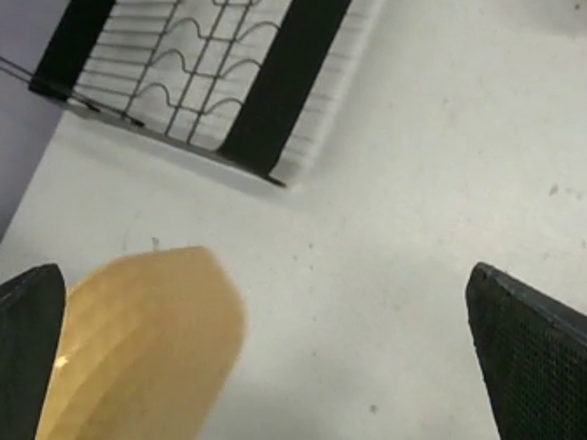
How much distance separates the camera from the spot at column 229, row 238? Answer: 54.5 centimeters
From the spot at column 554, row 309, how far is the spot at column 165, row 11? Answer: 65.9 centimeters
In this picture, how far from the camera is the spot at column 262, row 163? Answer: 48.9 centimeters
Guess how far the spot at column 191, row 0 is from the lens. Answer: 67.2 centimeters
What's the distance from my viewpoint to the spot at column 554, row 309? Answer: 11.5 centimeters
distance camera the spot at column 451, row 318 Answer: 39.3 centimeters
